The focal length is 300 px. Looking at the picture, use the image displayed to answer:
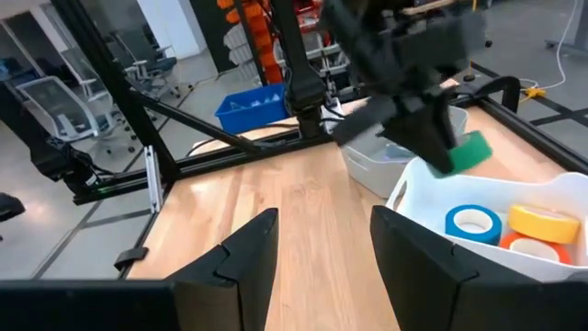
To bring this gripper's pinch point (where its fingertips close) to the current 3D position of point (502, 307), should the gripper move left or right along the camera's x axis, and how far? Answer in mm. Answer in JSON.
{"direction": "right", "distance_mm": 22}

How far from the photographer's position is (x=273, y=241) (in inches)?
3.56

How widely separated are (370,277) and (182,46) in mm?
5237

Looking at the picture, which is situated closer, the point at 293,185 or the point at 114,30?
the point at 293,185

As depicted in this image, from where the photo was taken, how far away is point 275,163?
67.7 cm

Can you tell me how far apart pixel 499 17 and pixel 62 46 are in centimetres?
575.0

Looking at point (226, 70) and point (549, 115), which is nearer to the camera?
point (549, 115)

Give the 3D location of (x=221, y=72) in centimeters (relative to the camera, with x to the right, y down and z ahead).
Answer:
(-118.1, -152.8, 478.5)

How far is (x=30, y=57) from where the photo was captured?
13.297 ft

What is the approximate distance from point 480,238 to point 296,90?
416 mm

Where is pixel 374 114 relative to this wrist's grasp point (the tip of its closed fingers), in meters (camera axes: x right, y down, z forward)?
(0.055, -0.062, 0.138)

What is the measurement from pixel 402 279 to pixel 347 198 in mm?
443

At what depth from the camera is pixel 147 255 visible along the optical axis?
0.540 m

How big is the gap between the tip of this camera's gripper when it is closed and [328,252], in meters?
0.345

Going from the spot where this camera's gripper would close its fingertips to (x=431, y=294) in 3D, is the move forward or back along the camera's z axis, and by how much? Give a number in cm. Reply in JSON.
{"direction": "back", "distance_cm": 4.2}

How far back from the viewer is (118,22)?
4319 mm

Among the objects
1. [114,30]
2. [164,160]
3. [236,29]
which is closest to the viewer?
[164,160]

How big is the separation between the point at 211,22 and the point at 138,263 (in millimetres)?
4424

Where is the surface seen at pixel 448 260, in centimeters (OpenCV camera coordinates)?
(3.4, 2.1, 6.5)

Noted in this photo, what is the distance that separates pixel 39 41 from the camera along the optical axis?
4.075 meters

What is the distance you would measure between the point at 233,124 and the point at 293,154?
1636mm

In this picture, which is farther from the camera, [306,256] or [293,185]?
[293,185]

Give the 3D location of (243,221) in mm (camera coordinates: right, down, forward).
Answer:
(-96, 99, 546)

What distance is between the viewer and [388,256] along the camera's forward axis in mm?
89

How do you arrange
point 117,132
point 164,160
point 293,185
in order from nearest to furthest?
point 293,185, point 164,160, point 117,132

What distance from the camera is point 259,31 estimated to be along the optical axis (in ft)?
7.933

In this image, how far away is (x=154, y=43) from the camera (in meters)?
4.686
